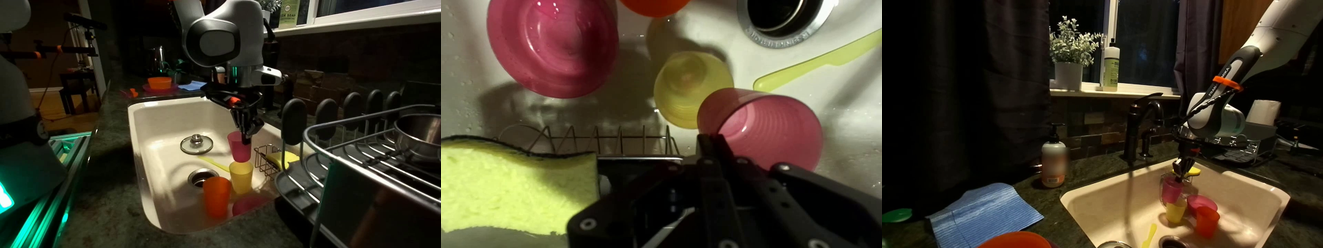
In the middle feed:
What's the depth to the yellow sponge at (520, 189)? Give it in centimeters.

17.4

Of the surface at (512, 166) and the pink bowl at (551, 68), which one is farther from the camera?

pink bowl at (551, 68)

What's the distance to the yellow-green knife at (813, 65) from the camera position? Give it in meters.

0.319

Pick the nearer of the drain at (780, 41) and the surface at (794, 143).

surface at (794, 143)

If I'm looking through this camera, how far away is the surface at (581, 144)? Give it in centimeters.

32.9

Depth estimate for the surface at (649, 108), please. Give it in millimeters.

327

